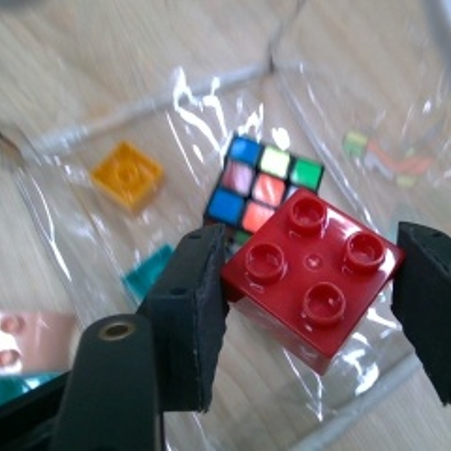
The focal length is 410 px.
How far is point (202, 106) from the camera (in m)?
0.295
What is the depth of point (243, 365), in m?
0.243
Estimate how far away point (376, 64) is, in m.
0.345
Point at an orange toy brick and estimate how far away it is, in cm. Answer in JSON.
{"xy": [126, 175], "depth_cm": 24.7}
